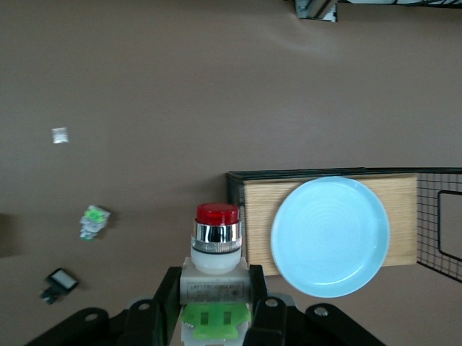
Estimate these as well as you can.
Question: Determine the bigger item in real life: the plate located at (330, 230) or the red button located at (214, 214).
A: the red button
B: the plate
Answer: B

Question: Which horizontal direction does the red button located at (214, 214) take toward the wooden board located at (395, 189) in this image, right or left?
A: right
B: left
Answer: A

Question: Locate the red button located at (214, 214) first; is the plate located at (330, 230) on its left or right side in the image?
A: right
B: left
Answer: A

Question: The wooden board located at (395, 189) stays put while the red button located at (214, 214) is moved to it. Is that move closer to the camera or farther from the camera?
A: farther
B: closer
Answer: A

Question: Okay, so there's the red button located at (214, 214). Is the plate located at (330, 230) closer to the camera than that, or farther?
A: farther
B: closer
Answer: A

